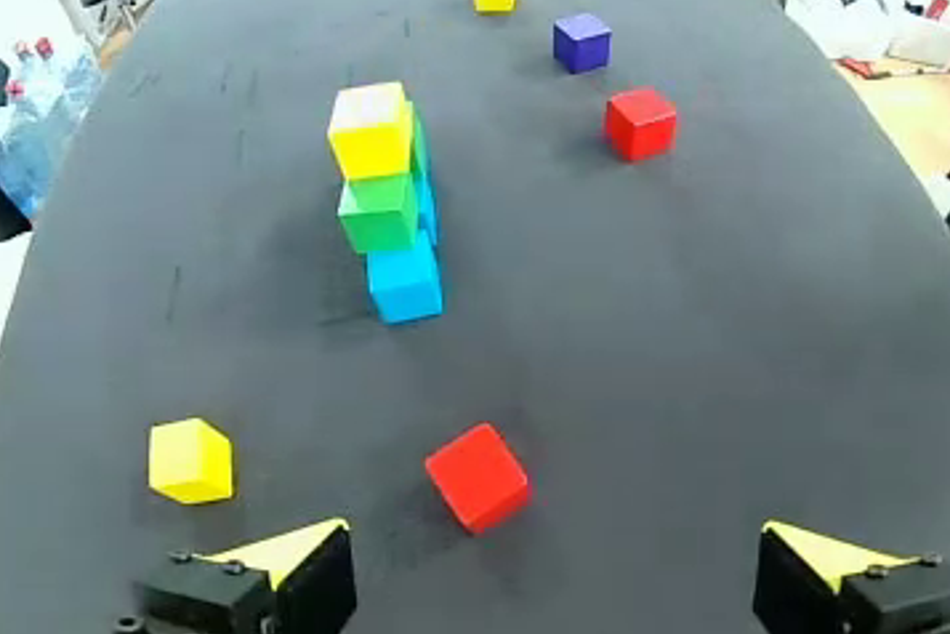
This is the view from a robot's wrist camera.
To make the yellow cube located at 187,448's bounding box enclose the blue cube located at 405,289 as well, do you extend it on the left or right side?
[A] right [B] left
A
Is the pixel column number of the yellow cube located at 187,448 lower than that of the image's centre column?
[A] no [B] yes
B
Viewing this photo on a small screen that starts at the top and scrolls down, which of the blue cube located at 405,289 or the red cube located at 477,472 comes into view first?
[A] the red cube [B] the blue cube
B
